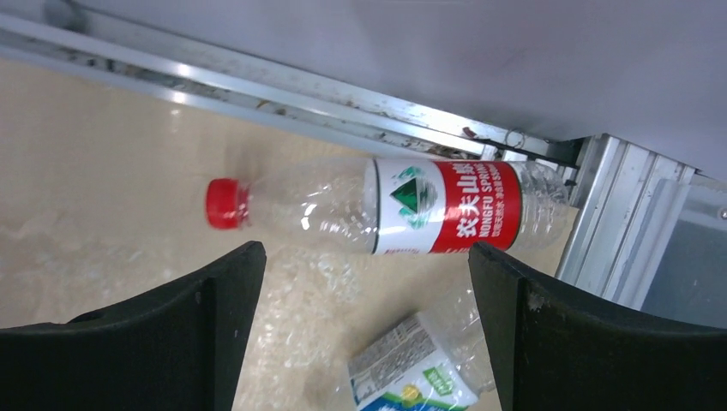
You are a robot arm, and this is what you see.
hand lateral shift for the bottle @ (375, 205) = right 0.4cm
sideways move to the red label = right 7.0cm
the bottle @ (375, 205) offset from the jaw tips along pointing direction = 5.6cm
